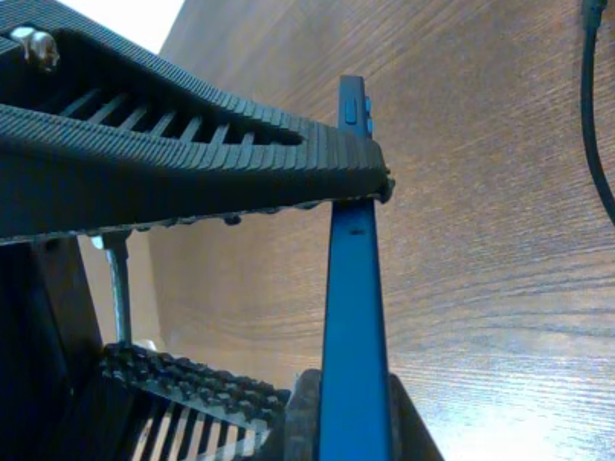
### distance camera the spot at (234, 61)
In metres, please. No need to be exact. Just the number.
0.51

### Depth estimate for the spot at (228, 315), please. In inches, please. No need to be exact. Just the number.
23

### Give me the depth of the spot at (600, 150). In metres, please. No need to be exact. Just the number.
0.19

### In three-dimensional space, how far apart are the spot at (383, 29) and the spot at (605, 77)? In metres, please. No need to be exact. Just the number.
0.15

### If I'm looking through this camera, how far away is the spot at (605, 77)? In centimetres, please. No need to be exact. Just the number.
18

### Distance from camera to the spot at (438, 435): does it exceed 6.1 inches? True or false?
True

